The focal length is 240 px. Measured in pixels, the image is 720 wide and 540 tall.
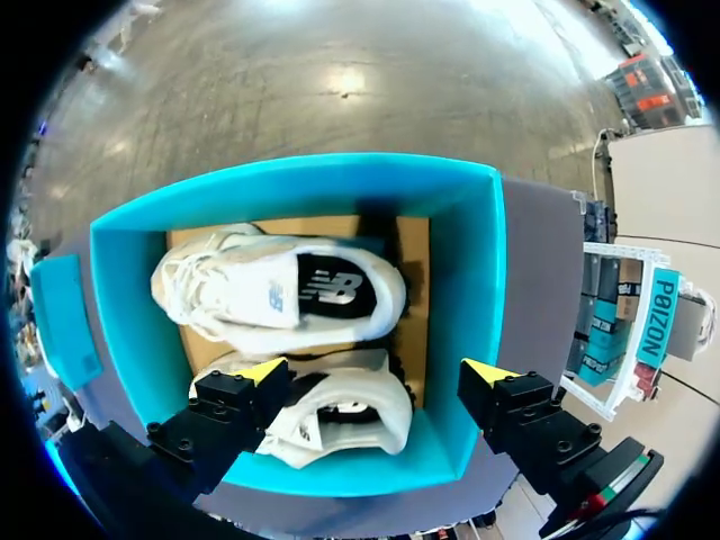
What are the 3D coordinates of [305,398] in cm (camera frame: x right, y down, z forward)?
(-6.6, 11.4, 19.4)

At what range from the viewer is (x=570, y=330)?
13.23 inches

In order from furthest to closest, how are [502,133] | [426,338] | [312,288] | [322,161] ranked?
[502,133] → [426,338] → [312,288] → [322,161]

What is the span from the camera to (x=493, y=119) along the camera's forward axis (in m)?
1.023

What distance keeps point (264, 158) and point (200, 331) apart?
3.423 feet

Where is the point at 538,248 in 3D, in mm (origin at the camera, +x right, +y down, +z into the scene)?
(248, -44, 300)

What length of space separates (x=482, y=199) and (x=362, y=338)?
0.432 feet

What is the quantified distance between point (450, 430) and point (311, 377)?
0.163 meters

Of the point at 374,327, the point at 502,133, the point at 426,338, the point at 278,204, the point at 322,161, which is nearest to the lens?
the point at 322,161

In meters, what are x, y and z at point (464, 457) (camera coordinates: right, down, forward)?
(0.087, 0.179, 0.172)

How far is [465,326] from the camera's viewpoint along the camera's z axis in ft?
0.626

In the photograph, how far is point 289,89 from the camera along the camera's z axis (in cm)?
88.1

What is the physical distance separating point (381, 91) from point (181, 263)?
4.060 feet

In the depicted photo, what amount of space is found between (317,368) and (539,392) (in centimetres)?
22.8

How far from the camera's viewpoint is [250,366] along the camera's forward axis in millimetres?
231

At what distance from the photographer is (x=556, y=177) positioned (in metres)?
1.112

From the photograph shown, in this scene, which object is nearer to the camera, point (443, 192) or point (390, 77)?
point (443, 192)

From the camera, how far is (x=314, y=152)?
952mm

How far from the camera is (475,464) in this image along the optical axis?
0.358m

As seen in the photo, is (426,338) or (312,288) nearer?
(312,288)

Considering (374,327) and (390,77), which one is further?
(390,77)

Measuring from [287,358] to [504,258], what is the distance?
0.860 feet

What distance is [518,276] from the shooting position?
302mm
